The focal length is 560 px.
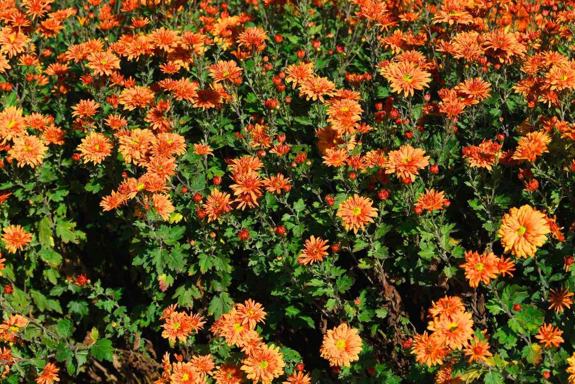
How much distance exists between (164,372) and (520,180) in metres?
2.40

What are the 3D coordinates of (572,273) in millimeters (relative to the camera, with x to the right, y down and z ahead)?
(1382, 397, 2710)

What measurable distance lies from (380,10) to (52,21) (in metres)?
2.44

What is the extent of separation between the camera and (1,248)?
4034 millimetres

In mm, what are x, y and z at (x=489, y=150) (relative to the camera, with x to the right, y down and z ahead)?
(1038, -215, 2860)

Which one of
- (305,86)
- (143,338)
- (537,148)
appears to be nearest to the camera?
(537,148)

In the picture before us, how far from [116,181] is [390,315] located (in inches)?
79.8

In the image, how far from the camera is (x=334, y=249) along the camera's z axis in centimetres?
298

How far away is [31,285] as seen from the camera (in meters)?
4.30

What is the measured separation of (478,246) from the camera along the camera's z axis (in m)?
3.18

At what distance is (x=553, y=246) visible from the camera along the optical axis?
2889 millimetres

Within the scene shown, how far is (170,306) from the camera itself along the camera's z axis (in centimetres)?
352

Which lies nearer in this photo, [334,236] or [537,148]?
[537,148]

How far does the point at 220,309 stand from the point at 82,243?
1457mm

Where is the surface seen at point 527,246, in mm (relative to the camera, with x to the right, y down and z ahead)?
(1059, 240, 2461)

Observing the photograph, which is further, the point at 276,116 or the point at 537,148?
the point at 276,116

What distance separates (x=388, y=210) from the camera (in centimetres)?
331

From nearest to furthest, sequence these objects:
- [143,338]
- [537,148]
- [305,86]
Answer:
[537,148], [305,86], [143,338]

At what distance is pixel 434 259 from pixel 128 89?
7.27ft

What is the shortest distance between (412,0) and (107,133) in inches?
103

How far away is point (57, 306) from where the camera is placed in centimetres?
407

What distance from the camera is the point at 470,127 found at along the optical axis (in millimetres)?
3351

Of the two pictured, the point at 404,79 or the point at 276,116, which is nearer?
the point at 404,79
